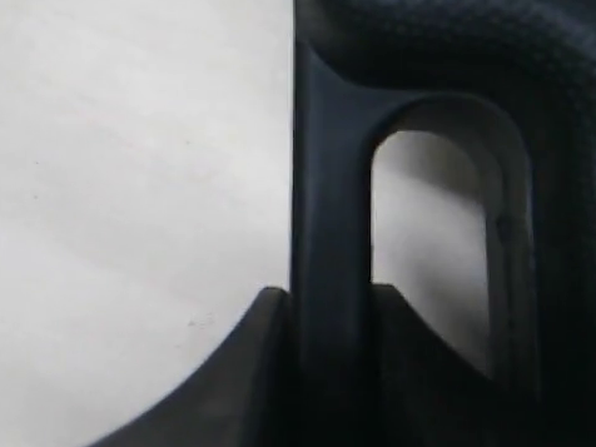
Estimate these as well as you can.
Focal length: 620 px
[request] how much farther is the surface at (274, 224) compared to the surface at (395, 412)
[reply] About 99 mm.
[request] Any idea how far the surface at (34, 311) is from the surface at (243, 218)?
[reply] About 74 mm.
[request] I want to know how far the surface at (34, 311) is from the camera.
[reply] About 200 mm.
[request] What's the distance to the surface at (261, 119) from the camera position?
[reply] About 189 mm.
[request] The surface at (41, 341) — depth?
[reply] About 198 mm.
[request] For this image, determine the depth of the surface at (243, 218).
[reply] About 186 mm.
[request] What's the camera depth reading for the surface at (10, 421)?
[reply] About 197 mm.
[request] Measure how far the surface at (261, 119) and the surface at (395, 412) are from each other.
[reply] About 121 mm.
